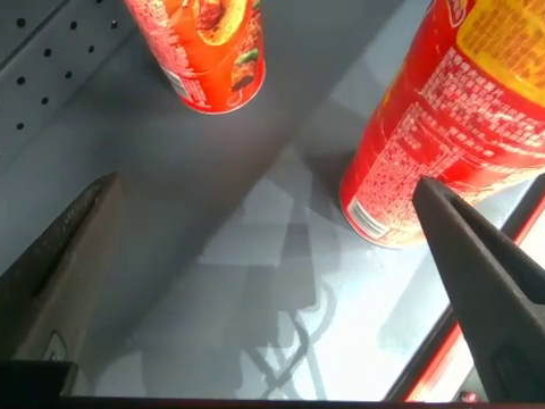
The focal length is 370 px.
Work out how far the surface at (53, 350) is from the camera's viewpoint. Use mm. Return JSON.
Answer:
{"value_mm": 77}
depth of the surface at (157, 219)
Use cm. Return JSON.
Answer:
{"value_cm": 24.1}
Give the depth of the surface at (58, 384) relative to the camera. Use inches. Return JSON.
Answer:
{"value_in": 2.3}
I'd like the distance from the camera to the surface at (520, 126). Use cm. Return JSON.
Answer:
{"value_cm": 8.9}
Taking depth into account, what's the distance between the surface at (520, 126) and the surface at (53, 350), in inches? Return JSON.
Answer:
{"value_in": 4.6}
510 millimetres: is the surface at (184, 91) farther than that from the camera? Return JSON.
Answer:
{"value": false}
